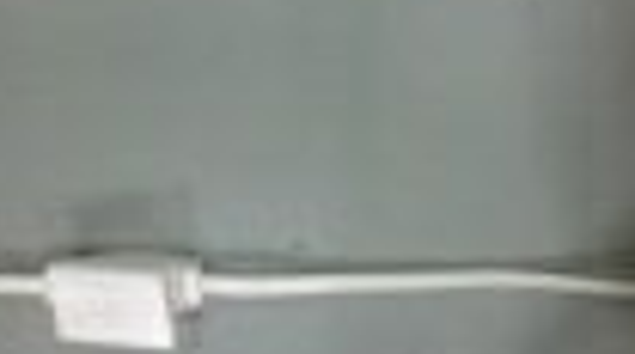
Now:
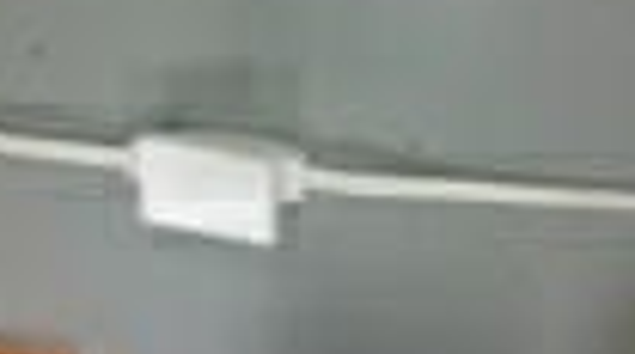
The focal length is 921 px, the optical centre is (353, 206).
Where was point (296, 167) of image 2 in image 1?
[192, 277]
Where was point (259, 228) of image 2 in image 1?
[159, 335]
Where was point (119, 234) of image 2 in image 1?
[49, 352]
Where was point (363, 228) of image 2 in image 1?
[266, 326]
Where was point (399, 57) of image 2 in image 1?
[272, 173]
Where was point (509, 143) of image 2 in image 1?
[382, 237]
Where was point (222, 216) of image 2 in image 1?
[127, 327]
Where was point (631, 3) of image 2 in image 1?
[463, 107]
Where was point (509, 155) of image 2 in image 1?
[384, 248]
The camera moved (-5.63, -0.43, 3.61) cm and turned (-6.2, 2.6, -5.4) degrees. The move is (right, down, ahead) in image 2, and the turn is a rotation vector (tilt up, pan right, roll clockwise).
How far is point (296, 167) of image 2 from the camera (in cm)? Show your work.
In image 1: (192, 277)
Lens distortion: small
Corrected for the turn = (192, 277) rotated by (6.2, -2.6, 5.4) degrees = (148, 160)
Shift in x = 148 - 296 = -148 px
Pixels from centre = 148 - 353 = -205 px
Depth = (focal length · move right - pixels from centre · move ahead) / shift = (921 · (-5.63) - (-205) · 3.61) / (-148) = (-5185.23 - (-740.05)) / (-148) = -4445.18 / (-148) = 30.0 cm
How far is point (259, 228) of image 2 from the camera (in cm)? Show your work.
In image 1: (159, 335)
Lens distortion: small
Corrected for the turn = (159, 335) rotated by (6.2, -2.6, 5.4) degrees = (110, 215)
Shift in x = 110 - 259 = -149 px
Pixels from centre = 110 - 353 = -243 px
Depth = (focal length · move right - pixels from centre · move ahead) / shift = (921 · (-5.63) - (-243) · 3.61) / (-149) = (-5185.23 - (-877.23)) / (-149) = -4308 / (-149) = 28.9 cm
